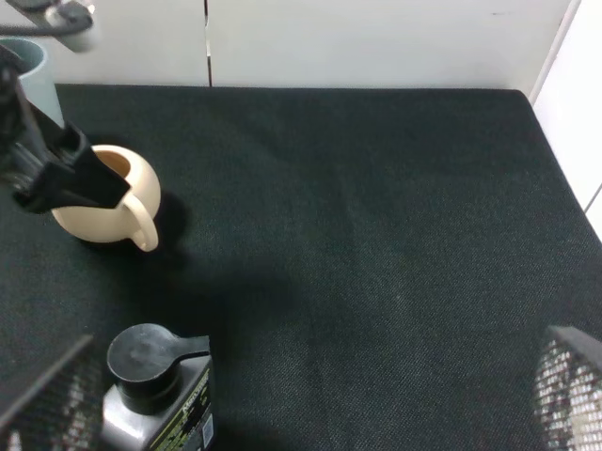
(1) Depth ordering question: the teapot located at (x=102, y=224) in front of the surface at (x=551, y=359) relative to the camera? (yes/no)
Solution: no
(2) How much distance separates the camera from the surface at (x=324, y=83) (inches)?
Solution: Depth: 26.8in.
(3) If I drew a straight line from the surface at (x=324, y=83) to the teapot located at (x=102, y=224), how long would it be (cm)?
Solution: 33.9cm or so.
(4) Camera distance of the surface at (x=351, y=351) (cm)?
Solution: 43.0cm or so.
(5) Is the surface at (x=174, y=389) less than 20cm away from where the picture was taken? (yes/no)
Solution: no
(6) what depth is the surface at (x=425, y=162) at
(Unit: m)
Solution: About 0.589m from the camera.
